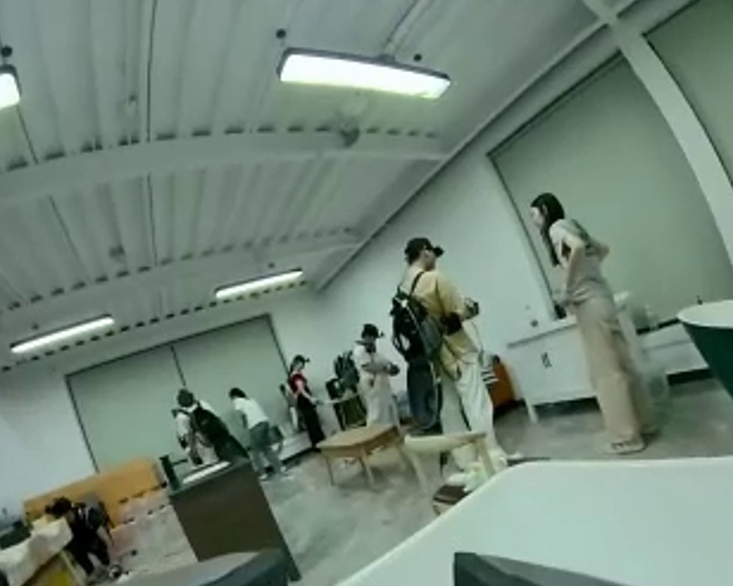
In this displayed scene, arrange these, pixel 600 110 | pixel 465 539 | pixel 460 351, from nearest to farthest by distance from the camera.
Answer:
pixel 465 539
pixel 460 351
pixel 600 110

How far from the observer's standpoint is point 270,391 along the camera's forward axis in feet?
15.627

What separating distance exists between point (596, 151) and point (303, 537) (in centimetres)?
386.9

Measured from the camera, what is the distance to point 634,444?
1.732 metres

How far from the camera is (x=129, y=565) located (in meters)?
2.478

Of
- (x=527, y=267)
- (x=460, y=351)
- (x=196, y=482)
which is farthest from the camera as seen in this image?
(x=527, y=267)

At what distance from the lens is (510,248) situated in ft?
11.440

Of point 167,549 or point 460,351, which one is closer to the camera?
point 460,351

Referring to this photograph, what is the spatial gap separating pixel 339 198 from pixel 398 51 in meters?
2.040

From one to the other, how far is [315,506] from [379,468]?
0.814 m

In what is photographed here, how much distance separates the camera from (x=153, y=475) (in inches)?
165.09

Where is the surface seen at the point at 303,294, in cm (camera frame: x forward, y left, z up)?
(530.7, 92.8, -0.4)

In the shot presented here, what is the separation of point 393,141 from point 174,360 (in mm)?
3858

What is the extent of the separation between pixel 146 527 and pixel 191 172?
4327mm

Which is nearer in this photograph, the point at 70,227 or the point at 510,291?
the point at 70,227

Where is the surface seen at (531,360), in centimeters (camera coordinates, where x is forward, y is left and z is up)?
(289.8, -142.5, -54.2)

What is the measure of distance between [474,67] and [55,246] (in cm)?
380.0

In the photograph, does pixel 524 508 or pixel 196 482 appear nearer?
pixel 524 508

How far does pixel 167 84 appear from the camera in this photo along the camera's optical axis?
192.6 centimetres

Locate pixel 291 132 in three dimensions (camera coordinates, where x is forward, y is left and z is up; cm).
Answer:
(280.8, 58.0, 128.4)

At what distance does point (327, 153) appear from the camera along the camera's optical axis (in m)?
2.949

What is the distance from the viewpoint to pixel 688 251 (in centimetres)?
227.5

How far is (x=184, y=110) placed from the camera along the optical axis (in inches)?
85.38
